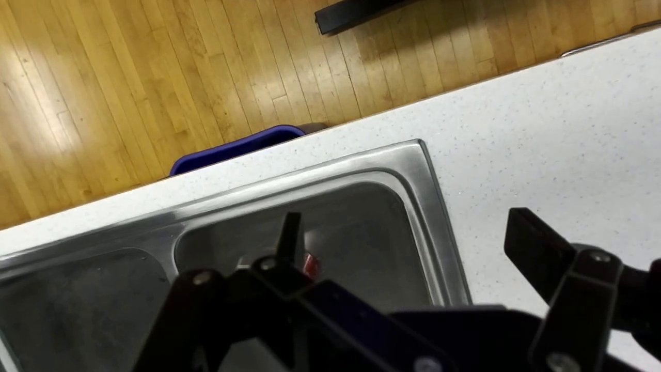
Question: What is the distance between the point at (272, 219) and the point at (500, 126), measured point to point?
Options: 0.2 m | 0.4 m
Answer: 0.4 m

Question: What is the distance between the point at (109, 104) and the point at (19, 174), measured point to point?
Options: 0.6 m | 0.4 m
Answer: 0.6 m

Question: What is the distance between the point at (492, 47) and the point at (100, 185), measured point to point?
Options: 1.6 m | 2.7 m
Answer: 1.6 m

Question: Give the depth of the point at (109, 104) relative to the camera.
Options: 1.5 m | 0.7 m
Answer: 1.5 m

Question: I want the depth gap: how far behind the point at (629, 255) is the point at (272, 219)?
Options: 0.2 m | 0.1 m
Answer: 0.2 m

